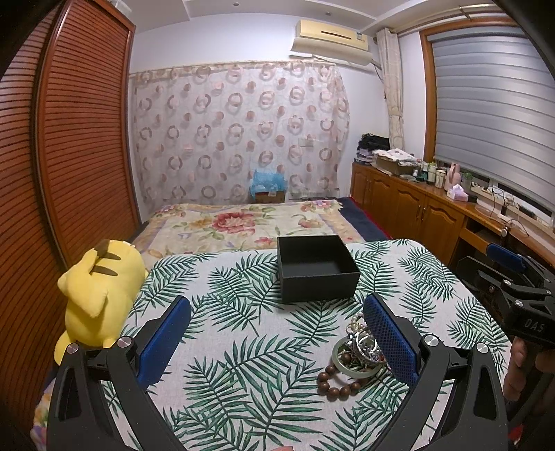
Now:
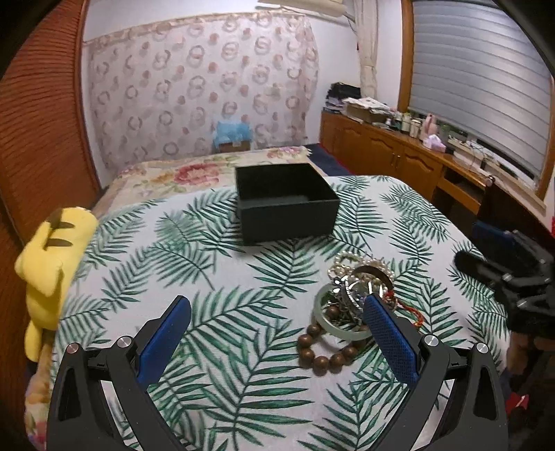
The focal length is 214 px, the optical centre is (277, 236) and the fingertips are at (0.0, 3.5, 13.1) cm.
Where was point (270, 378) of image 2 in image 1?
[295, 400]
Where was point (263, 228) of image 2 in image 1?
[299, 291]
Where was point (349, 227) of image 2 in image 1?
[367, 291]
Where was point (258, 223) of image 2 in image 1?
[295, 288]
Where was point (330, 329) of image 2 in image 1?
[343, 369]
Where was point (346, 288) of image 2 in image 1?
[356, 342]
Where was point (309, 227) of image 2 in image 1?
[335, 293]
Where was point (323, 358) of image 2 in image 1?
[335, 389]
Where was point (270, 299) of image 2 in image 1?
[301, 346]
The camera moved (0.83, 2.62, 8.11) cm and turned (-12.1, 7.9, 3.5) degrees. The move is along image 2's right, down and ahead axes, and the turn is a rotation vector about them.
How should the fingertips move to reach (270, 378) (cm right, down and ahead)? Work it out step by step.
Same point in image 1: (295, 400)
Lens distortion: too large to triangulate
Depth ~ 15.1 cm
Right of the camera ~ -0.6 cm
Down from the camera ~ 11.9 cm
From the fingertips = (right, down, depth) - fingertips = (-0.6, 11.9, 15.1) - (0.0, 3.5, 13.1) = (-0.6, 8.4, 2.0) cm
Between the fingers? no
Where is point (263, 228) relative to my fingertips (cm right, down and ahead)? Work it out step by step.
Same point in image 1: (299, 291)
Lens distortion: too large to triangulate
Depth ~ 26.1 cm
Right of the camera = (x - centre x) * depth / focal length = (263 - 277) * 26.1 / 214 = -1.7 cm
Down from the camera = (y - centre y) * depth / focal length = (228 - 236) * 26.1 / 214 = -1.0 cm
From the fingertips = (right, down, depth) - fingertips = (-1.7, -1.0, 26.1) - (0.0, 3.5, 13.1) = (-1.7, -4.5, 13.0) cm
Between the fingers? no
